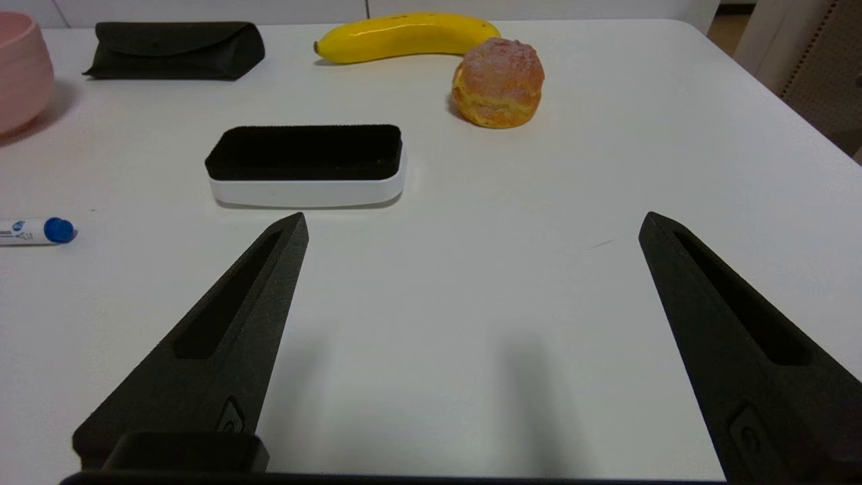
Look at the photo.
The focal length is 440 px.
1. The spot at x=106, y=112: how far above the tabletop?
0.0 cm
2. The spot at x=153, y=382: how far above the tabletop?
12.2 cm
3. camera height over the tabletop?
18.3 cm
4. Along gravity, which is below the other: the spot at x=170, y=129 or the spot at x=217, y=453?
the spot at x=170, y=129
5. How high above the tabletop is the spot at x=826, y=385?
11.9 cm
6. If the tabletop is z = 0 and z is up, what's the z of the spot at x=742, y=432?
10.6 cm
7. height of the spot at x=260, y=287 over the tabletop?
11.6 cm
